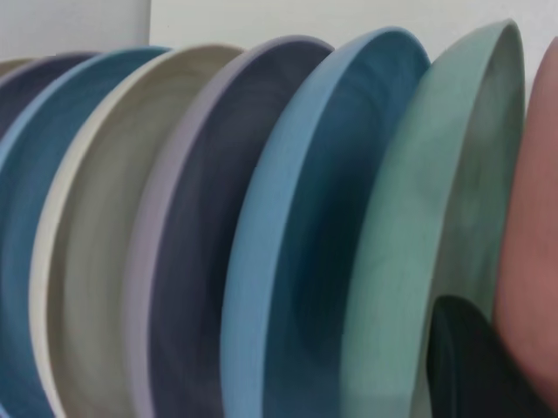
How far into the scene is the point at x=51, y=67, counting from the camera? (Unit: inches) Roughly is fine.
10
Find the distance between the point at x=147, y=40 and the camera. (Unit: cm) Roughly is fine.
40
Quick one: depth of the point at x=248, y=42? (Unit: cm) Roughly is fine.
37
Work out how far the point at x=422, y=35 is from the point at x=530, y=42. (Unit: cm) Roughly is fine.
6
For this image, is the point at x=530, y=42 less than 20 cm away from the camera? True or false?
False.
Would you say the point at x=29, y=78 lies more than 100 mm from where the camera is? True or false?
True.
